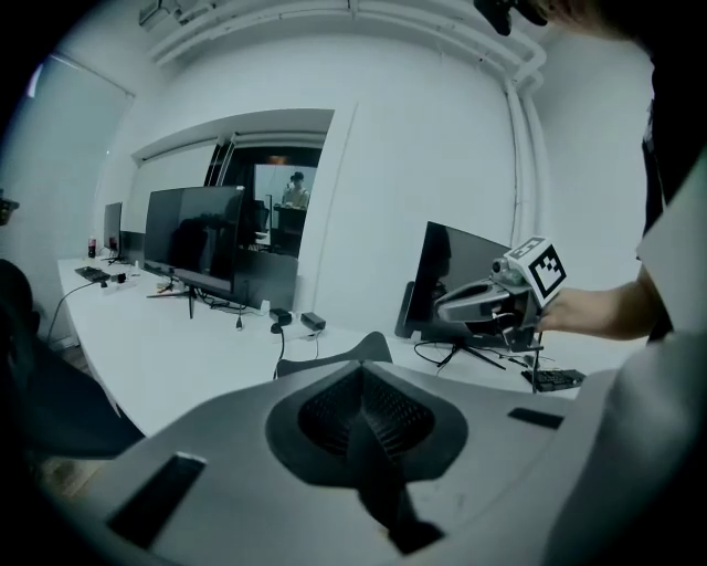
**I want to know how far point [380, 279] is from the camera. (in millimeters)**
Roughly 746 millimeters.

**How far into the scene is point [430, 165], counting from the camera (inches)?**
Roughly 26.6 inches.

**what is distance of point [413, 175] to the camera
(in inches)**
Roughly 26.9 inches.

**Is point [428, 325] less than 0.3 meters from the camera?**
No.

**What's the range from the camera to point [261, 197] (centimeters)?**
Roughly 100.3 centimeters.

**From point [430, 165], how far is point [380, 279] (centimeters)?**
Roughly 61.3 centimeters.

